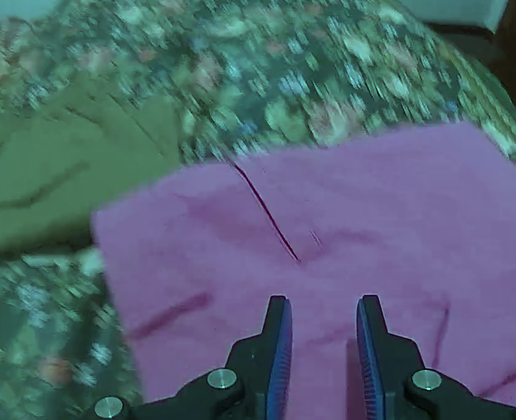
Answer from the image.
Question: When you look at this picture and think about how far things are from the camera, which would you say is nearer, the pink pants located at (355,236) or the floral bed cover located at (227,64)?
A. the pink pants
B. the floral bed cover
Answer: A.

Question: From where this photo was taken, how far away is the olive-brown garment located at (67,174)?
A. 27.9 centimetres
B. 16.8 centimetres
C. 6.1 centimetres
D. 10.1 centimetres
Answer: A.

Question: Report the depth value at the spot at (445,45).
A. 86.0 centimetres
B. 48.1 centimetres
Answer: B.

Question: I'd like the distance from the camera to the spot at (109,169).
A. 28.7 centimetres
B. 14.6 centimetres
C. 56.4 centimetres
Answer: A.

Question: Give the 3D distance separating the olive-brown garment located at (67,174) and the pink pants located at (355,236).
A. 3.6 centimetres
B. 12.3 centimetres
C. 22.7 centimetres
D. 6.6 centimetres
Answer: C.

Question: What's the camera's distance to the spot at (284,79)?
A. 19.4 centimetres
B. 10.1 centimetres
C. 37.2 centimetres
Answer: C.

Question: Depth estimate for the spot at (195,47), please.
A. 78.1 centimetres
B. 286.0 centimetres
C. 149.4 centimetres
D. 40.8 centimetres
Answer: D.

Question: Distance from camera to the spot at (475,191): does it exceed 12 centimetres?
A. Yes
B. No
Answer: A.

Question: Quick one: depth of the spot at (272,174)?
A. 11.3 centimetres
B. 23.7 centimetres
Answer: B.

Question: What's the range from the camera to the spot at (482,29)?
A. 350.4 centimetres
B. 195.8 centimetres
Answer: B.

